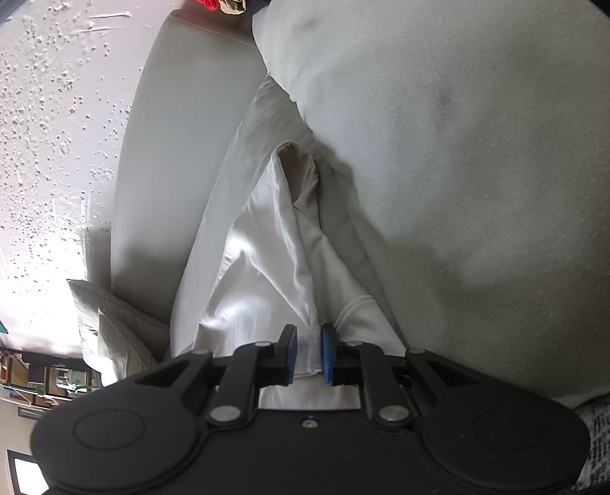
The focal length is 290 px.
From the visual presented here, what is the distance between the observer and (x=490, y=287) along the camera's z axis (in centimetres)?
7.2

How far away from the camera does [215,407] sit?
5.6 cm

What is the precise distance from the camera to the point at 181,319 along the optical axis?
0.635m

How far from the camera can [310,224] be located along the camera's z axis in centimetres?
19.3

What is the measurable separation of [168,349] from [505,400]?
101.3cm

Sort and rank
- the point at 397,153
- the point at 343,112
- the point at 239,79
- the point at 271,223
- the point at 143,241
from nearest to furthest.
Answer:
the point at 397,153 < the point at 343,112 < the point at 271,223 < the point at 239,79 < the point at 143,241

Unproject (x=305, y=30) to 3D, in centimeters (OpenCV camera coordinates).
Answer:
(-0.1, -16.7, 17.4)

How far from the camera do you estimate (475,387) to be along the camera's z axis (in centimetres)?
5.7

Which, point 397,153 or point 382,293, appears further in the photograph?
point 382,293

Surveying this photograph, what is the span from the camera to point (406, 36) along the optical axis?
0.276 ft

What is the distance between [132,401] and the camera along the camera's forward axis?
0.052m

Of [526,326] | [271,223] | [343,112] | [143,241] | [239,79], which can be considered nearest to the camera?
[526,326]

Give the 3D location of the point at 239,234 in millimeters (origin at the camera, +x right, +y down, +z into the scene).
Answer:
(-53, -11, 228)

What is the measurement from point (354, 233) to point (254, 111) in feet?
1.008

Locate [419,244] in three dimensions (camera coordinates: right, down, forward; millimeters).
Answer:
(44, -2, 105)

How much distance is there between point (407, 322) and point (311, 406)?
64 millimetres

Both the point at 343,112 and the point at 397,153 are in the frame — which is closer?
the point at 397,153

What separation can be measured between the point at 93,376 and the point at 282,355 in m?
2.233

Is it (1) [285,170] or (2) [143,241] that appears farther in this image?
(2) [143,241]

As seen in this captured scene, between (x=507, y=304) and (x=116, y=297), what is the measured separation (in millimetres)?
1077

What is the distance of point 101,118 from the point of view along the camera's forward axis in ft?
1.717

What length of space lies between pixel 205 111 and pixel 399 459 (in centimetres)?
54.7

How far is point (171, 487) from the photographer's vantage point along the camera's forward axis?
1.23 inches
